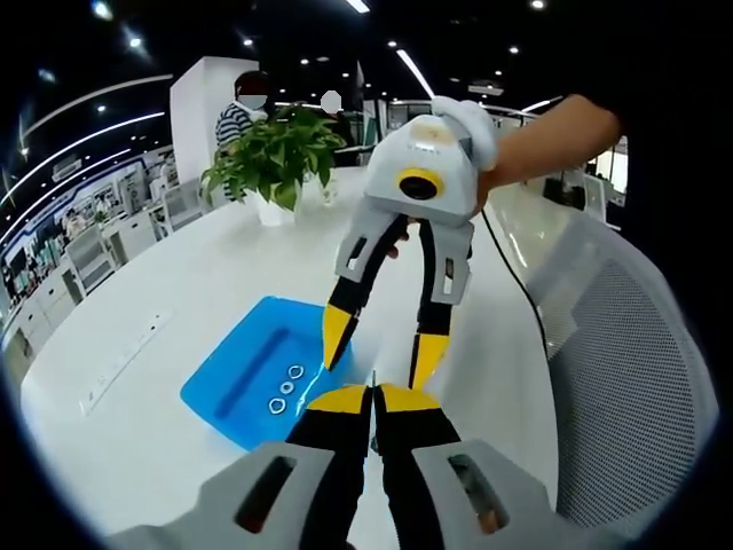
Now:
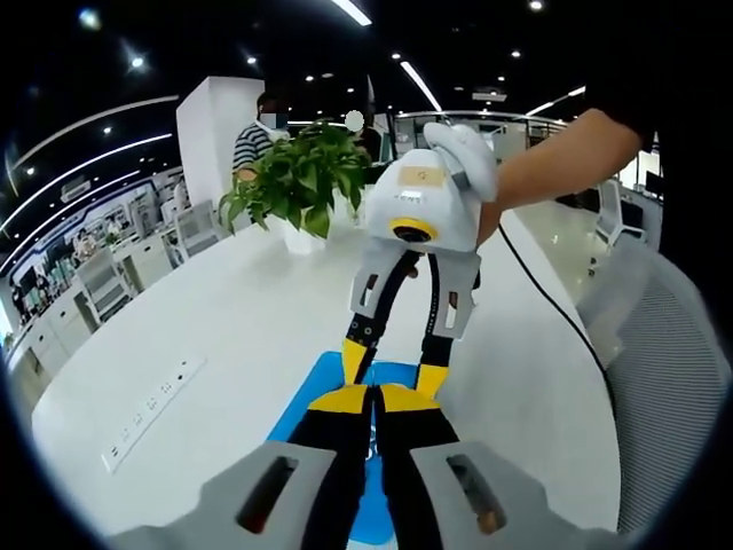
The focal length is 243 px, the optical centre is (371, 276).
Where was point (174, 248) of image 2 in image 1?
[161, 225]
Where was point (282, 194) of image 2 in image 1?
[256, 169]
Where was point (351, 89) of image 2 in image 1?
[346, 74]
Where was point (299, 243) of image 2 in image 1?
[271, 216]
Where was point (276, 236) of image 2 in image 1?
[251, 210]
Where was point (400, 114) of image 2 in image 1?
[394, 100]
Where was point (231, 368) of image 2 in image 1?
[196, 319]
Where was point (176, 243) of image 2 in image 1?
[163, 220]
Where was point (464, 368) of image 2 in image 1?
[394, 325]
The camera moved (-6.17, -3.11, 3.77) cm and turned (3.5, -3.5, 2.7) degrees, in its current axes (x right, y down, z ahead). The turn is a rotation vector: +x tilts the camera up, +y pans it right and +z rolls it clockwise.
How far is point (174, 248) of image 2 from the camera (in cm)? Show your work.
In image 1: (161, 225)
Lens distortion: too large to triangulate
Depth by eye ≈ 186.4 cm
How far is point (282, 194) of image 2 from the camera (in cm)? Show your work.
In image 1: (256, 169)
Lens distortion: too large to triangulate
Depth by eye ≈ 48.9 cm
